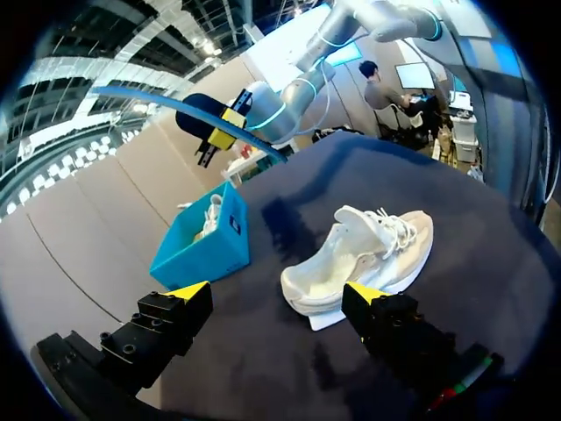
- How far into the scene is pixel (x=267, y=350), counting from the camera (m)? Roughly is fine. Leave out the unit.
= 0.27
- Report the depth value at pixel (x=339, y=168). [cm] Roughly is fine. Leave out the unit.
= 64
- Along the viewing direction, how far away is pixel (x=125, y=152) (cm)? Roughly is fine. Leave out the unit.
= 171
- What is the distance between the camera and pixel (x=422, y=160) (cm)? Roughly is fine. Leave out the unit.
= 42
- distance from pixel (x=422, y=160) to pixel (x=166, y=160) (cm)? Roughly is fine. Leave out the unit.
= 280
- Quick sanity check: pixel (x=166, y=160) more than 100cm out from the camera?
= yes
